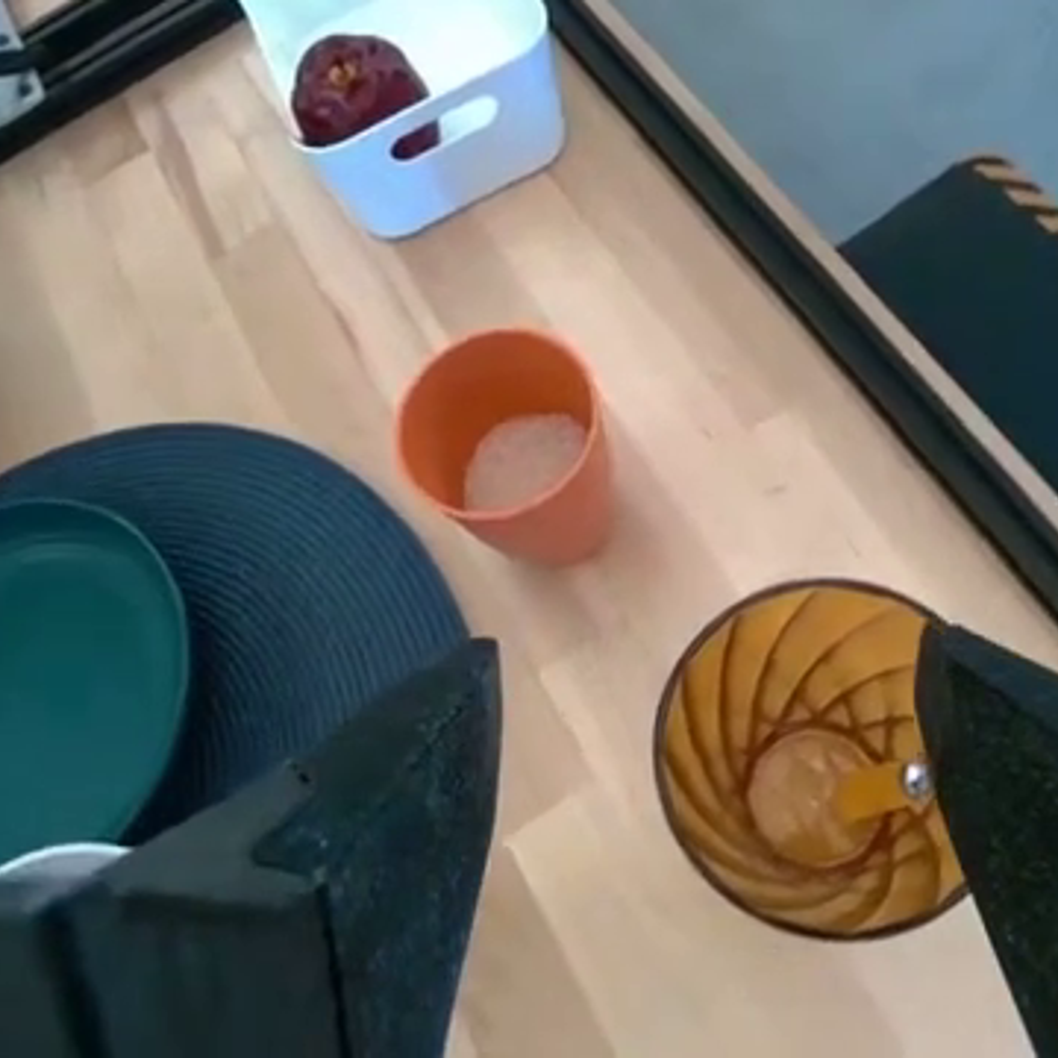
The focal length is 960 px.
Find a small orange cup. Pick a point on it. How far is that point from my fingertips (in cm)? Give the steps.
Where the fingertips would meet: at (702, 693), depth ≈ 10.9 cm
Small orange cup: at (506, 377), depth ≈ 40.1 cm
Ahead = object depth − fingertip depth = 40.1 − 10.9 = 29.2 cm
Right of the fingertips ≈ -5.3 cm
Down from the fingertips ≈ -8.2 cm
Straight-line distance = √(ahead² + right² + down²) = √(29.2² + (-5.3)² + (-8.2)²) = 30.8 cm
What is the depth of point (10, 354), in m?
0.557
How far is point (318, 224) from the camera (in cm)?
55.1
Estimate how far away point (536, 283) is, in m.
0.508
